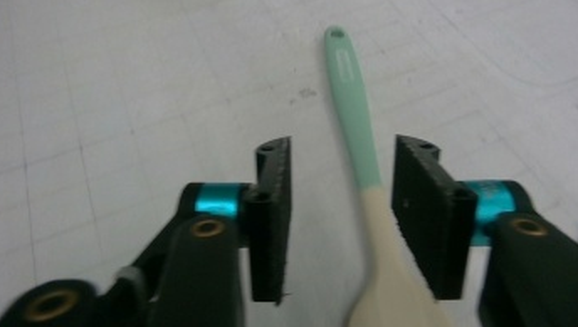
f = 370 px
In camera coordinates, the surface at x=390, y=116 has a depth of 18.7 cm.
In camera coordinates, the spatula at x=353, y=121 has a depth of 18.4 cm.
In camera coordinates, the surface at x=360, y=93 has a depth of 19.4 cm.
